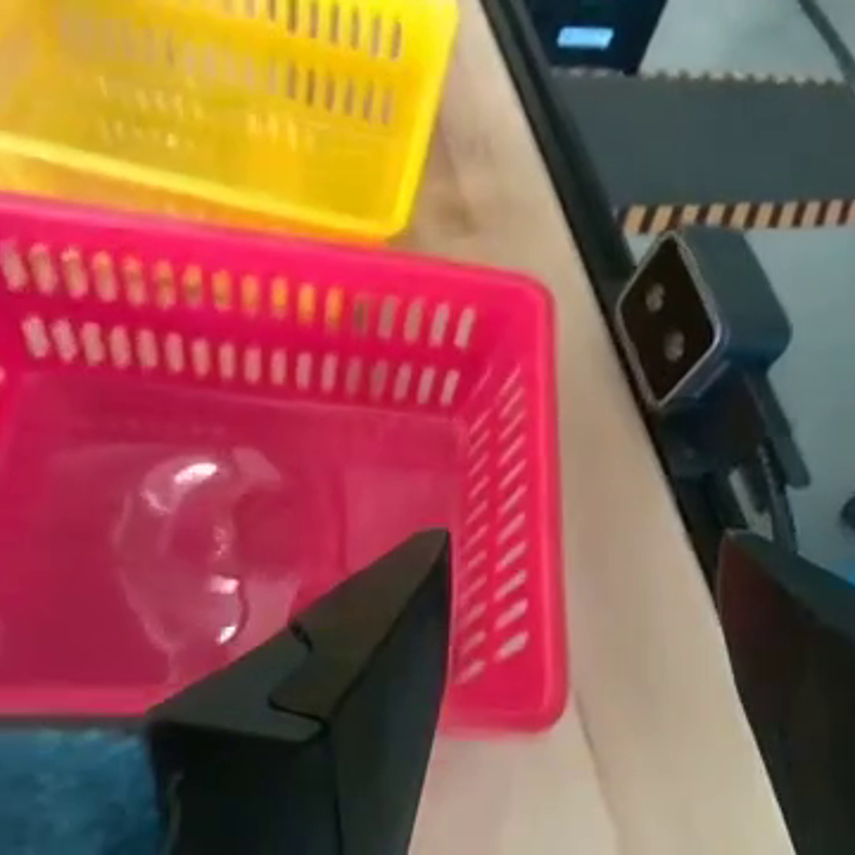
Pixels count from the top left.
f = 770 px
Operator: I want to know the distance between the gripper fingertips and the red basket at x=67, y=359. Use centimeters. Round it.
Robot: 18 centimeters, roughly.
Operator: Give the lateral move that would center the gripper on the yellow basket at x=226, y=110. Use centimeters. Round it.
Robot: 12 centimeters left.
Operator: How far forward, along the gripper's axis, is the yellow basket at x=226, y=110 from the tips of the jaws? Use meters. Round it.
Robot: Roughly 0.21 meters.
